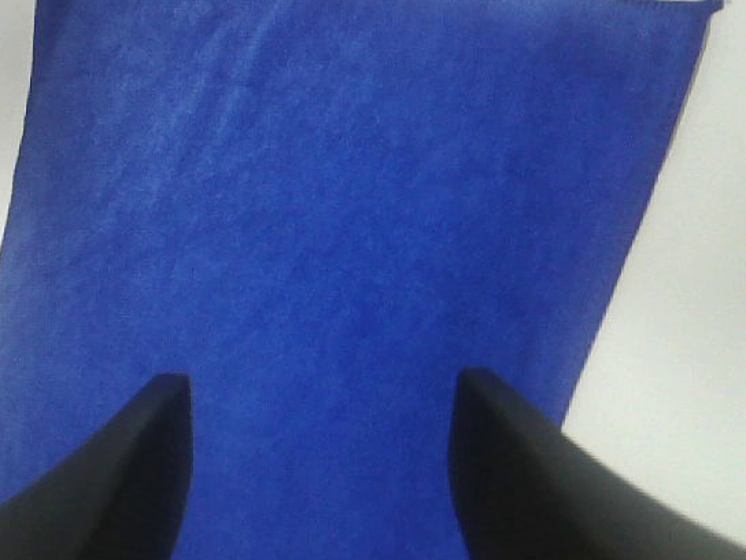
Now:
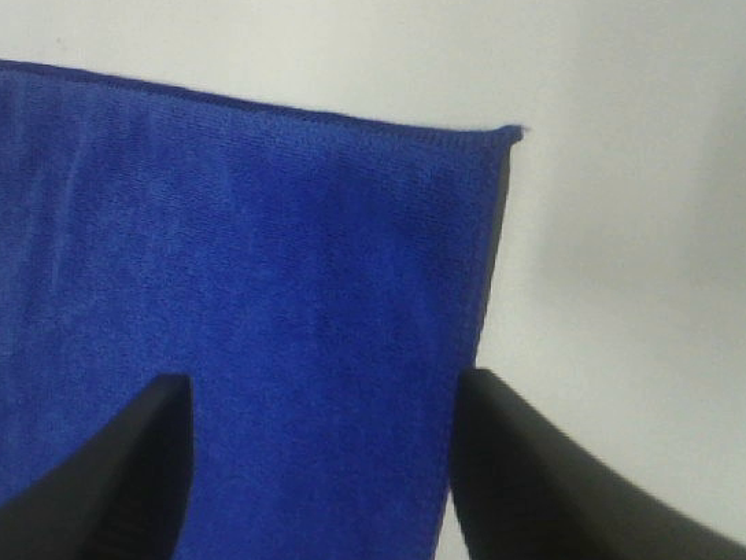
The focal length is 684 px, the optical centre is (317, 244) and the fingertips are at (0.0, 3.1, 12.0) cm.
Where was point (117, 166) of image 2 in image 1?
[312, 25]
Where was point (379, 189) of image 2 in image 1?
[598, 41]
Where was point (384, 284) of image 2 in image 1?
[582, 125]
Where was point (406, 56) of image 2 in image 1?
out of view
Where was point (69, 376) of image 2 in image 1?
[222, 219]
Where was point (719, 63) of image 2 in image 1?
out of view
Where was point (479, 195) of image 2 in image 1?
[686, 50]
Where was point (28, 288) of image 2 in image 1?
[186, 139]
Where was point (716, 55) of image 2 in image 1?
out of view
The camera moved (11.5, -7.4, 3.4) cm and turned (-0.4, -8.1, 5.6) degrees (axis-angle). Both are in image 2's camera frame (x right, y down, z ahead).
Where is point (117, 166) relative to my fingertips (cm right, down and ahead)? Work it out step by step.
Same point in image 1: (312, 25)
Lens distortion: small
With the camera's turn undone = (312, 25) rotated by (0.4, 8.1, -5.6) degrees = (387, 15)
Disparity in x = 387 − 117 = 270 px
Pixels from centre = 387 − 317 = 70 px
Depth = (focal length × move right − pixels from centre × move ahead) / disparity = (684 × 11.5 − 70 × 3.4) / 270 = (7866 − 238) / 270 = 7628 / 270 = 28.3 cm
Right of the camera = (x − centre x) × depth / focal length = (117 − 317) × 28.3 / 684 = -8.3 cm
Down from the camera = (y − centre y) × depth / focal length = (166 − 244) × 28.3 / 684 = -3.2 cm
Offset = (right, down, depth) − fingertips = (-8.3, -3.2, 28.3) − (0.0, 3.1, 12.0) = (-8.3, -6.3, 16.3) cm
Between the fingers? no
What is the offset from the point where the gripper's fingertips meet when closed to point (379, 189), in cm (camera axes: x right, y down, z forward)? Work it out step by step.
Same point in image 1: (598, 41)
Lens distortion: small
With the camera's turn undone = (598, 41) rotated by (0.4, 8.1, -5.6) degrees = (696, -12)
Disparity in x = 696 − 379 = 317 px
Pixels from centre = 696 − 317 = 379 px
Depth = (focal length × move right − pixels from centre × move ahead) / disparity = (684 × 11.5 − 379 × 3.4) / 317 = (7866 − 1288.6) / 317 = 6577.4 / 317 = 20.7 cm
Right of the camera = (x − centre x) × depth / focal length = (379 − 317) × 20.7 / 684 = 1.9 cm
Down from the camera = (y − centre y) × depth / focal length = (189 − 244) × 20.7 / 684 = -1.7 cm
Offset = (right, down, depth) − fingertips = (1.9, -1.7, 20.7) − (0.0, 3.1, 12.0) = (1.9, -4.8, 8.7) cm
Between the fingers? no
